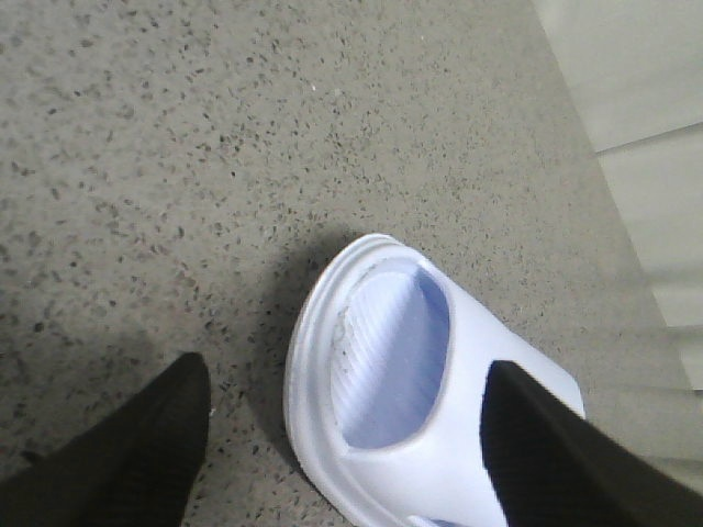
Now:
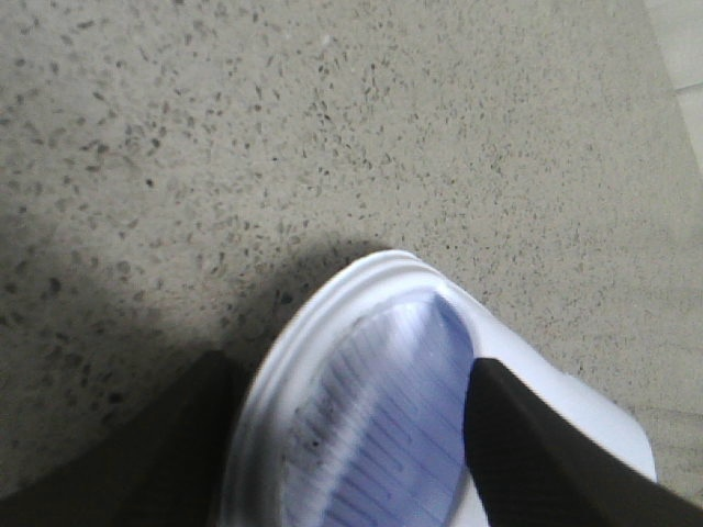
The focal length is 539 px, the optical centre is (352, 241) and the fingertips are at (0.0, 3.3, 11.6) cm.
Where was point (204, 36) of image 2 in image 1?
[265, 84]
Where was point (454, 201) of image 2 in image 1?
[426, 215]
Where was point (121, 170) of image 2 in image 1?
[217, 164]
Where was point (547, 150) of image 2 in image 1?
[493, 187]
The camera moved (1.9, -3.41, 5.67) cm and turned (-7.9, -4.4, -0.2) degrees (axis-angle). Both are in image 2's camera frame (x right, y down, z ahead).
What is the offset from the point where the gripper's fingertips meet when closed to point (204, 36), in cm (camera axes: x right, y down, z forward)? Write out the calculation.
Same point in image 1: (265, 84)
Lens distortion: small
With the camera's turn undone = (265, 84) rotated by (7.9, 4.4, 0.2) degrees = (304, 1)
Shift in x = 304 - 204 = 100 px
Pixels from centre = 304 - 352 = -48 px
Depth = (focal length × move right - pixels from centre × move ahead) / shift = (539 × 1.9 - (-48) × 5.67) / 100 = (1024.1 - (-272.16)) / 100 = 1296.26 / 100 = 13.0 cm
Right of the camera = (x - centre x) × depth / focal length = (204 - 352) × 13.0 / 539 = -3.6 cm
Down from the camera = (y - centre y) × depth / focal length = (36 - 241) × 13.0 / 539 = -4.9 cm
Offset = (right, down, depth) - fingertips = (-3.6, -4.9, 13.0) - (0.0, 3.3, 11.6) = (-3.6, -8.2, 1.4) cm
Is that point where the fingertips would close? no
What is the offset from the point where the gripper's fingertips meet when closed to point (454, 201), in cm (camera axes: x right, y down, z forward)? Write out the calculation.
Same point in image 1: (426, 215)
Lens distortion: small
With the camera's turn undone = (426, 215) rotated by (7.9, 4.4, 0.2) degrees = (471, 139)
Shift in y = 139 - 201 = -62 px
Pixels from centre = 139 - 241 = -102 px
Depth = (focal length × move down - pixels from centre × move ahead) / shift = (539 × (-3.41) - (-102) × 5.67) / (-62) = (-1837.99 - (-578.34)) / (-62) = -1259.65 / (-62) = 20.3 cm
Right of the camera = (x - centre x) × depth / focal length = (454 - 352) × 20.3 / 539 = 3.8 cm
Down from the camera = (y - centre y) × depth / focal length = (201 - 241) × 20.3 / 539 = -1.5 cm
Offset = (right, down, depth) - fingertips = (3.8, -1.5, 20.3) - (0.0, 3.3, 11.6) = (3.8, -4.8, 8.7) cm
Is that point where the fingertips would close? no
